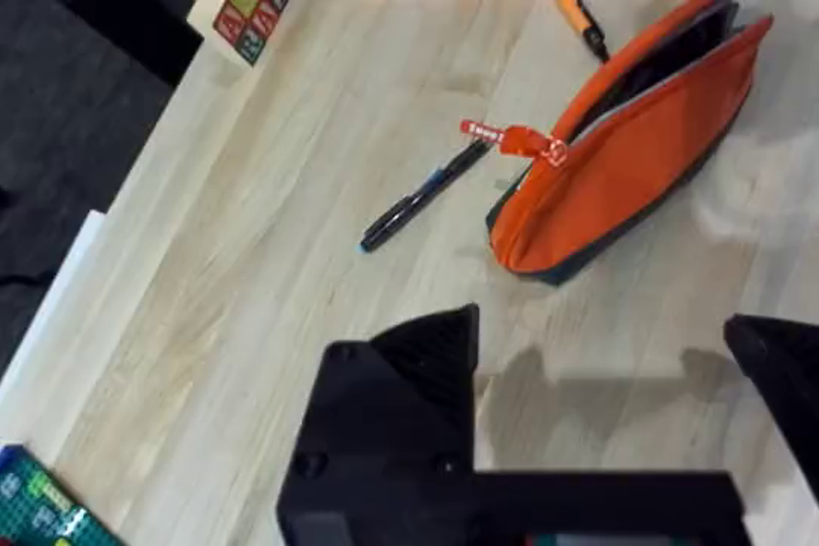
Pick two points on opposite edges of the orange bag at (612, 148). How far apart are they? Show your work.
Real span ~ 19.5 cm
Edge pixels: (489, 215), (751, 74)
Span in pixels = sqrt((751 - 489)**2 + (215 - 74)**2) = 298 px
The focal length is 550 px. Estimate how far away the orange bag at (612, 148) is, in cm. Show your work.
Depth = focal length * real span / span in pixels = 550 * 19.5 / 298 = 36.0 cm
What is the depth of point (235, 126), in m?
0.512
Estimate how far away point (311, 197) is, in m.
0.471
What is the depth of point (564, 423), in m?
0.375
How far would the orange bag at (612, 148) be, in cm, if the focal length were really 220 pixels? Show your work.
Depth = focal length * real span / span in pixels = 220 * 19.5 / 298 = 14.4 cm
